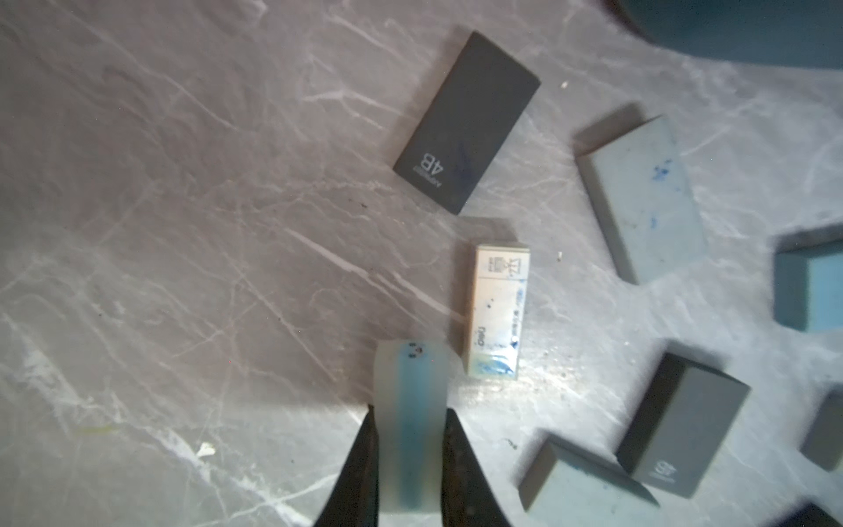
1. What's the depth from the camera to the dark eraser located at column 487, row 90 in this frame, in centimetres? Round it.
I'd estimate 9 cm.
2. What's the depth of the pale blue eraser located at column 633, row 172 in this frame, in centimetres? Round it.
I'd estimate 9 cm.
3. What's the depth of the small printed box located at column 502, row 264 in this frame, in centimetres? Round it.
I'd estimate 9 cm.
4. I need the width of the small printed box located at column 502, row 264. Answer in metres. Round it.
It's about 0.02 m across.
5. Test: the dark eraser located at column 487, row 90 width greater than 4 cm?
Nope.
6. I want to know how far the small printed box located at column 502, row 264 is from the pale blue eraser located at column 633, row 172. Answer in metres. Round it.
approx 0.05 m
